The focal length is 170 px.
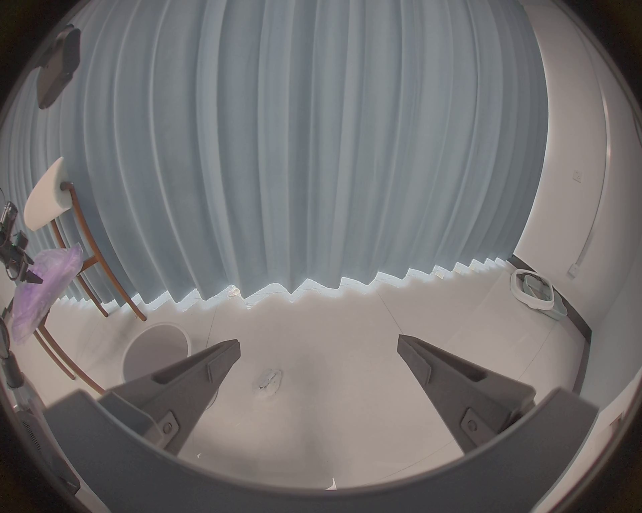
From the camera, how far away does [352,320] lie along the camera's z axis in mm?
693

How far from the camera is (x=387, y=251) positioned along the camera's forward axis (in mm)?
776

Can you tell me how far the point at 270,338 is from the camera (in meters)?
0.612

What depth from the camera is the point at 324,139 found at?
0.473 metres

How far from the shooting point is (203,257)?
63.1 cm

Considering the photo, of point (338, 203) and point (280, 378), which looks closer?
point (280, 378)

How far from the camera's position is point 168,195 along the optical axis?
1.442 ft

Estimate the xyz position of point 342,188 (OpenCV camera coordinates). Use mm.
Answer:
(76, -227, 547)

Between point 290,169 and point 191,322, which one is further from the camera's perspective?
point 191,322

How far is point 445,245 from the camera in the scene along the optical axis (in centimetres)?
78.8

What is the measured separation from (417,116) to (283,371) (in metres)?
0.968

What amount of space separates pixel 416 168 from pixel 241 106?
624 mm

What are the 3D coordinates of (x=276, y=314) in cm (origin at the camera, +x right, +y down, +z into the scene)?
(-18.5, 24.9, 71.4)

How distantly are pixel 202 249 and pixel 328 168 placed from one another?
572 mm

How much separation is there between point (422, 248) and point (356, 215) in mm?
415

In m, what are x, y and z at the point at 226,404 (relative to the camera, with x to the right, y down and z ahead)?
(-0.287, 0.456, 0.391)

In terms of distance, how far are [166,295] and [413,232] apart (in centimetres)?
127.8

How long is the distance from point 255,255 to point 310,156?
445mm

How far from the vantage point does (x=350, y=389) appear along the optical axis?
45.6 cm

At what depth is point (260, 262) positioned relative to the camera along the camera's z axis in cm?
74.0

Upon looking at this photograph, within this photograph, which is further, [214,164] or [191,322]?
[191,322]
